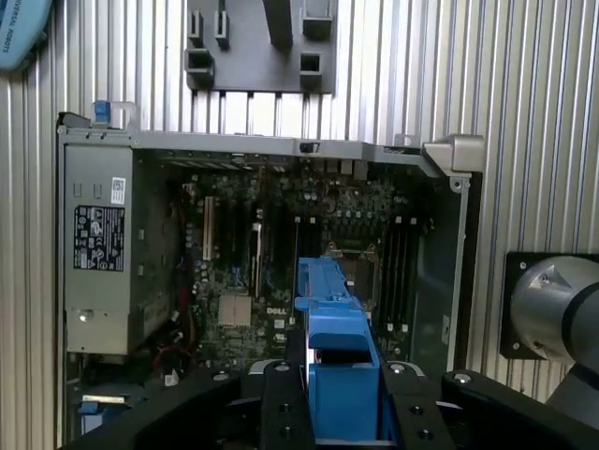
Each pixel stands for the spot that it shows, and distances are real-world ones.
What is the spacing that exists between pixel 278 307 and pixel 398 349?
180 millimetres

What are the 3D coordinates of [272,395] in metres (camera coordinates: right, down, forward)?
(-0.007, 0.040, 0.087)

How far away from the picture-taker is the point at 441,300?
1.375 feet

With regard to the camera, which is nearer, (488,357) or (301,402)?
(301,402)

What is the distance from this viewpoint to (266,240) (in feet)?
1.633

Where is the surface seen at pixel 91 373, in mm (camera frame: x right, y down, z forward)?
(-233, 162, 403)

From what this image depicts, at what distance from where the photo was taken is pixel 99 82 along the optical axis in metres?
0.513

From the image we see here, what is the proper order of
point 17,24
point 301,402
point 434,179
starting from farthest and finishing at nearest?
point 17,24, point 434,179, point 301,402

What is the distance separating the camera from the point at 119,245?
1.184 ft

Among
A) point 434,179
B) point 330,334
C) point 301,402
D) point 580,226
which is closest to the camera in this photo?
point 301,402

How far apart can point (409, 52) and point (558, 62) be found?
0.691 feet

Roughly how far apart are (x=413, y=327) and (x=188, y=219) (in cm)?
34.5

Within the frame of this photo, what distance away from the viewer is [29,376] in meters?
0.547

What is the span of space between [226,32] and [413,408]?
20.70 inches

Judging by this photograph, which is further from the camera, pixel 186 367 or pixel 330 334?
pixel 186 367

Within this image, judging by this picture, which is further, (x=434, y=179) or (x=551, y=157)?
(x=551, y=157)

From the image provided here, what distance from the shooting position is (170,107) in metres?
0.515

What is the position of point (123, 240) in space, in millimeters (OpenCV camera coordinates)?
(-176, 13, 361)

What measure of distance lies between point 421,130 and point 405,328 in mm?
276

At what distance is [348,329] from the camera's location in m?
0.109

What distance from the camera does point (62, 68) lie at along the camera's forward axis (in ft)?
1.675

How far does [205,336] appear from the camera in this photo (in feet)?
1.695

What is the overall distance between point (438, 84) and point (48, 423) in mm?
763
